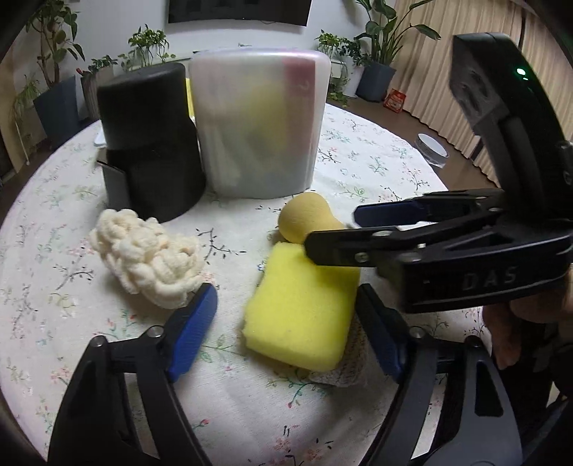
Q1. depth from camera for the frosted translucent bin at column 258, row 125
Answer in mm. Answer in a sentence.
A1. The depth is 142 mm.

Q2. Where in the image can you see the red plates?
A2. I don't see any red plates in this image.

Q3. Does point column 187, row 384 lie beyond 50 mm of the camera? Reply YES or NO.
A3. YES

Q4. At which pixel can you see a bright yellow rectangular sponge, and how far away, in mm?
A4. column 301, row 308, 103 mm

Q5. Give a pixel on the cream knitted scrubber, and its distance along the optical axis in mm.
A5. column 150, row 254, 90 mm

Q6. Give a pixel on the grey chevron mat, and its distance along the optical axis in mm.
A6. There isn't a grey chevron mat in this view.

